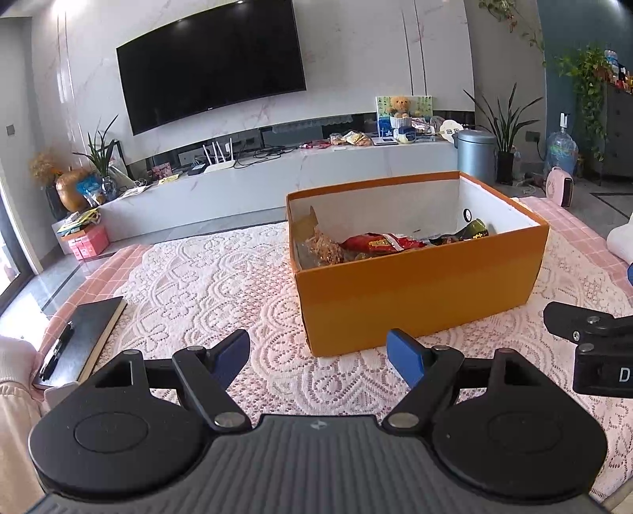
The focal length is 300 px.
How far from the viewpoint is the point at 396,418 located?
0.197 feet

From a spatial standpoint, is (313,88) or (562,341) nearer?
(562,341)

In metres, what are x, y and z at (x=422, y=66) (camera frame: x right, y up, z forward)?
(0.665, 1.271, 1.493)

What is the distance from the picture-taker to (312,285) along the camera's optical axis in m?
0.25

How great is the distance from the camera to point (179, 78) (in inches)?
54.77

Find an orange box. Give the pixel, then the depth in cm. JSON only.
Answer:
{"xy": [419, 293], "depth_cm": 26.9}

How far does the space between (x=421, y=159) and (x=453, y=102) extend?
558 mm

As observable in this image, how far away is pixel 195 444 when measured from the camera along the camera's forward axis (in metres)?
0.05

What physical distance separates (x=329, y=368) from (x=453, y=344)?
137mm

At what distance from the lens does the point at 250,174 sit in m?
1.62

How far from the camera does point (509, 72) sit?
57.31 inches

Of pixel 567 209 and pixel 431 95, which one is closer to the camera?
pixel 567 209

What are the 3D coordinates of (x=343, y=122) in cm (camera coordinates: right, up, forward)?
(15.9, 91.8, 174.9)

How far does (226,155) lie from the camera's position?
1734 mm

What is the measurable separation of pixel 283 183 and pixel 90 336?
4.763ft

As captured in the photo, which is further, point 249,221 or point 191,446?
point 249,221

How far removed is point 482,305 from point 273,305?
0.26 m

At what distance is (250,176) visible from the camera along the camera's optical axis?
1.63 meters

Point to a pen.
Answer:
(57,351)
